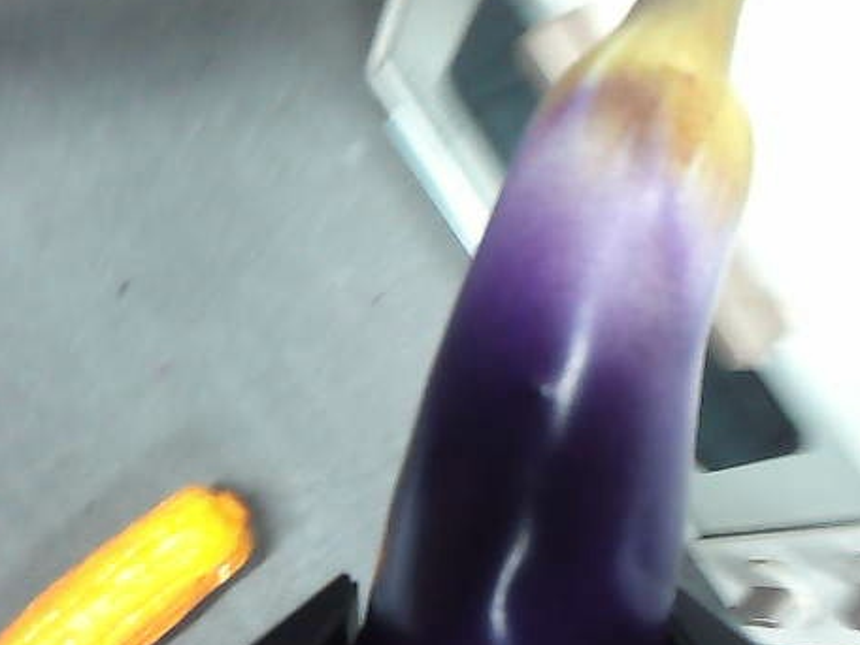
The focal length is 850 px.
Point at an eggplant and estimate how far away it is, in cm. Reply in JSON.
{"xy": [570, 417], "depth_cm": 10.0}
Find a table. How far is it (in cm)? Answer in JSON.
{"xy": [100, 285], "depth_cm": 40.0}
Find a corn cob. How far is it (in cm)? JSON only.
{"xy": [100, 615], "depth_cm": 33.5}
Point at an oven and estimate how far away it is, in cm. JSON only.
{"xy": [779, 495], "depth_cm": 35.7}
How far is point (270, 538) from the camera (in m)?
0.402
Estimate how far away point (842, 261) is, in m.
0.284
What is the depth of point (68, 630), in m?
0.331
